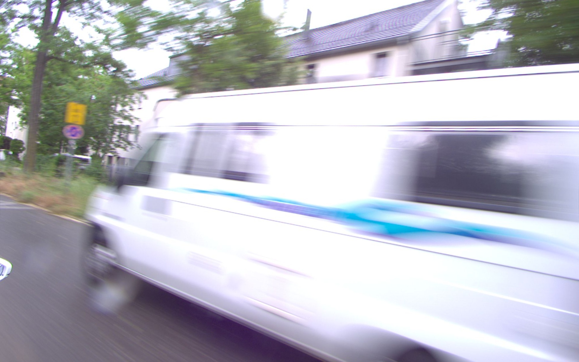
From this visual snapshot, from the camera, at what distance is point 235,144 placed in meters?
2.82

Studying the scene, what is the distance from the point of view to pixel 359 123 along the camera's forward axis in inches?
87.1

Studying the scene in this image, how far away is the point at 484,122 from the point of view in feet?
5.93

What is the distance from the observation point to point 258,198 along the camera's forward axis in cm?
249

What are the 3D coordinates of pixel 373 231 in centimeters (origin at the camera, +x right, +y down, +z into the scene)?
(55, 27, 198)

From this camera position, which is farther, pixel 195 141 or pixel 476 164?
pixel 476 164

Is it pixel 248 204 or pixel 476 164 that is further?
pixel 476 164

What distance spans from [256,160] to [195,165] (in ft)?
2.48

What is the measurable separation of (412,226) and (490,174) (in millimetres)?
1948

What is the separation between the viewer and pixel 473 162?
130 inches

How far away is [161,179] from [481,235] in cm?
286

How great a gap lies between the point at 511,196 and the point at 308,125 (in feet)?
7.74

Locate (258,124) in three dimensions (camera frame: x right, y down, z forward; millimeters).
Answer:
(-286, -558, 2665)

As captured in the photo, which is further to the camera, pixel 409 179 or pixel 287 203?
pixel 409 179

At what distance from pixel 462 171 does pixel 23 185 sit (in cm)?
1559

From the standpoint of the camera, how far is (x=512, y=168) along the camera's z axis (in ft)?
10.2

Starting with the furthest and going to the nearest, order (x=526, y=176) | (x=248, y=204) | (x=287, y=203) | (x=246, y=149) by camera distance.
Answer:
(x=526, y=176) > (x=246, y=149) > (x=248, y=204) > (x=287, y=203)

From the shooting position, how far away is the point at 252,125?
2690mm

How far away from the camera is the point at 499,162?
3.14m

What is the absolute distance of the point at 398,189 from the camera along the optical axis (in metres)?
2.00

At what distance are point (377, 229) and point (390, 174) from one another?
1.20 ft

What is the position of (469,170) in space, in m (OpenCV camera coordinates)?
(2.01, -0.20, 3.34)

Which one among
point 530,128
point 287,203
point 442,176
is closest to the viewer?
point 530,128
